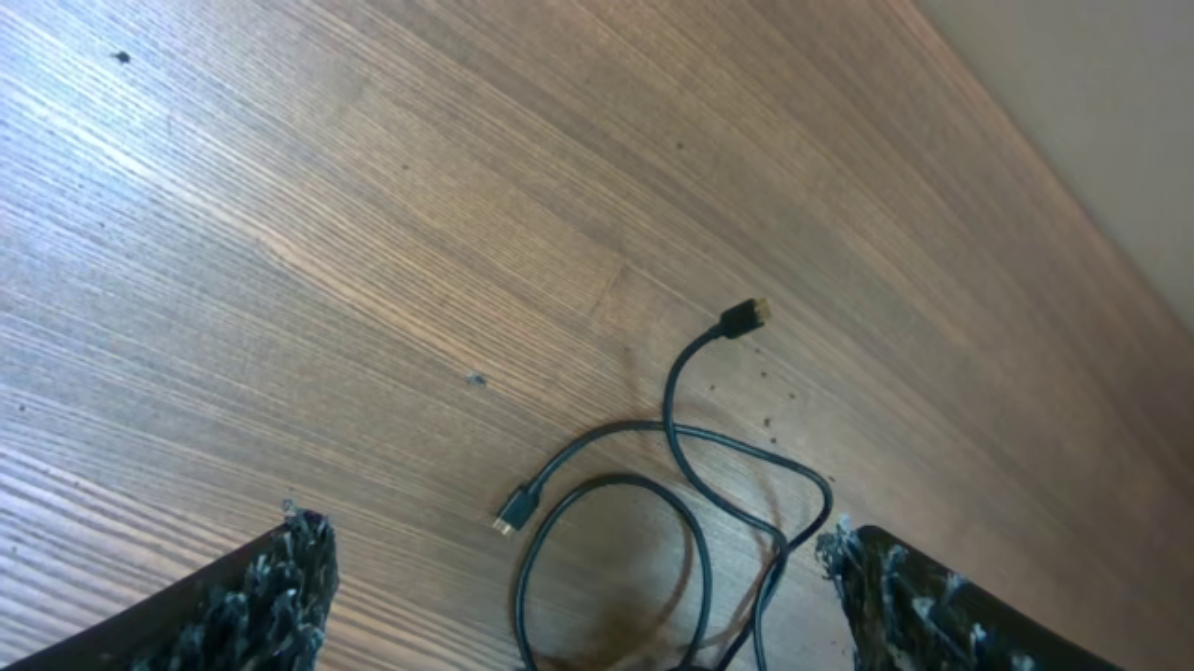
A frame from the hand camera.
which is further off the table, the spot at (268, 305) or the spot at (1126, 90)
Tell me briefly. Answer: Of the spot at (268, 305) and the spot at (1126, 90), the spot at (1126, 90) is higher.
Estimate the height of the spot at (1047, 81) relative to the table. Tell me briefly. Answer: Relative to the table, the height of the spot at (1047, 81) is 3.5 cm.
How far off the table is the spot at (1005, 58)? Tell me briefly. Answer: Relative to the table, the height of the spot at (1005, 58) is 2.2 cm.
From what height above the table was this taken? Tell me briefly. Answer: The camera is 32.6 cm above the table.
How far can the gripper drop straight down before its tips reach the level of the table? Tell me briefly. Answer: The fingertips are 24.0 cm off the table.
